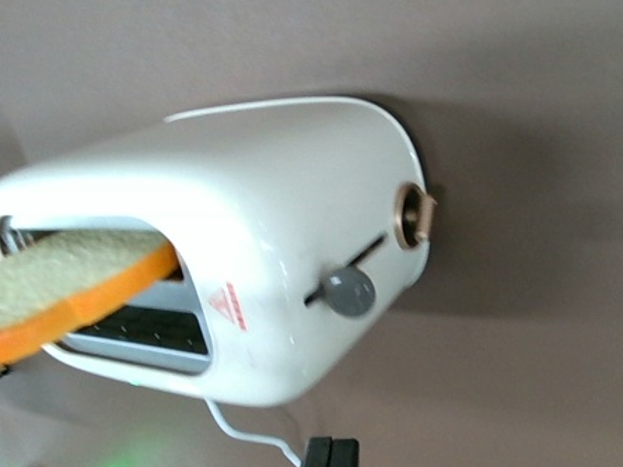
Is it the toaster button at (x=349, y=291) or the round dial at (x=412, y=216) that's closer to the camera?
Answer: The toaster button
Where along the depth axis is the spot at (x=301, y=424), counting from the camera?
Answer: 50.4cm
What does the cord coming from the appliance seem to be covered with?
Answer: It seems to be covered with white plastic or rubber.
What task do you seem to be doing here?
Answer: Handling bread at a toaster
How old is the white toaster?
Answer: I can't tell the toaster's age from this photo.
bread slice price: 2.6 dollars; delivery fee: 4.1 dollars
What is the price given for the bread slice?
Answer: The bread slice is priced at 2.6 dollars.
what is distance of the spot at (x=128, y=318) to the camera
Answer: 32.5cm
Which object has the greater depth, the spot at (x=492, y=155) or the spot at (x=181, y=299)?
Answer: The spot at (x=492, y=155)
